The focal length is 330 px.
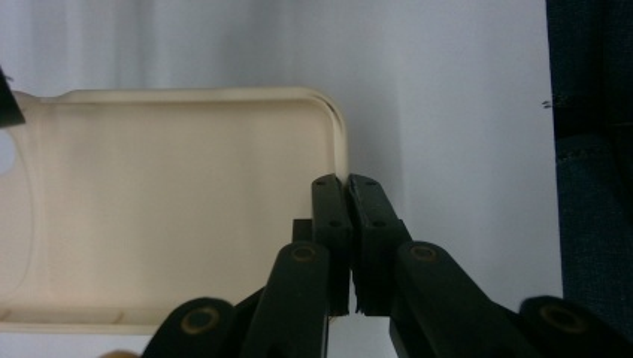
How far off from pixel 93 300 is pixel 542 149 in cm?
18.1

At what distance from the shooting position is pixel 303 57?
0.153m

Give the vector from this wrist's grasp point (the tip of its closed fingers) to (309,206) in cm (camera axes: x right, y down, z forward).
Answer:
(-1.2, 0.2, 0.1)

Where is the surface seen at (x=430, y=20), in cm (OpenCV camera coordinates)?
(4.9, -6.8, 13.8)

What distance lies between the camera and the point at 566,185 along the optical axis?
0.183 metres

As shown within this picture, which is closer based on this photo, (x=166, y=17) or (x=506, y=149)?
(x=506, y=149)

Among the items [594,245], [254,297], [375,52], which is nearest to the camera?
[254,297]

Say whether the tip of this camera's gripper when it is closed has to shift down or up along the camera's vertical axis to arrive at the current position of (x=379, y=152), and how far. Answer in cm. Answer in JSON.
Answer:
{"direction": "up", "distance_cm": 1.9}

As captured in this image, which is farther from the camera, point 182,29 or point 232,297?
point 182,29

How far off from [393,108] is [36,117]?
137 mm

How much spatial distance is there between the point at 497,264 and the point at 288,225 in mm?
85

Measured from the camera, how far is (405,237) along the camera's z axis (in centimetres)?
7.5

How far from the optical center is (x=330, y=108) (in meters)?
0.101

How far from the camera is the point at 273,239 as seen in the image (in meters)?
0.116

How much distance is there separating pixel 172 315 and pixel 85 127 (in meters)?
0.093

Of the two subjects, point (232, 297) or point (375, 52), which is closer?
point (232, 297)

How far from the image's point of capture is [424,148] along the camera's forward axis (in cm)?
13.7

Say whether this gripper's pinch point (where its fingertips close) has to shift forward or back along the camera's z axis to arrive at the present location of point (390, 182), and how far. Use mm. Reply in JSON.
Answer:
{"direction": "forward", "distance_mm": 27}

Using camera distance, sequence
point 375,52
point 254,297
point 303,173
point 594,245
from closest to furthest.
point 254,297, point 303,173, point 375,52, point 594,245

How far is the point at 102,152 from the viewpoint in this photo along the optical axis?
4.58 inches

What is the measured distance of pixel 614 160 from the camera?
18.0cm

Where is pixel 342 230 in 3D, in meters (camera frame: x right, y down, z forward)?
(0.006, 0.012, 0.076)

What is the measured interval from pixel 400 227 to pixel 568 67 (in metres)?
0.188

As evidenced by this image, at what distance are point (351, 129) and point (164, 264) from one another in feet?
0.308

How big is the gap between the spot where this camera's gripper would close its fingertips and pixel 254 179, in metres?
0.032

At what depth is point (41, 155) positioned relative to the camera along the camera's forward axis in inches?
4.64

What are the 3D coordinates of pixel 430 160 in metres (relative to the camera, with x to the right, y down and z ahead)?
(0.048, -0.008, 0.136)
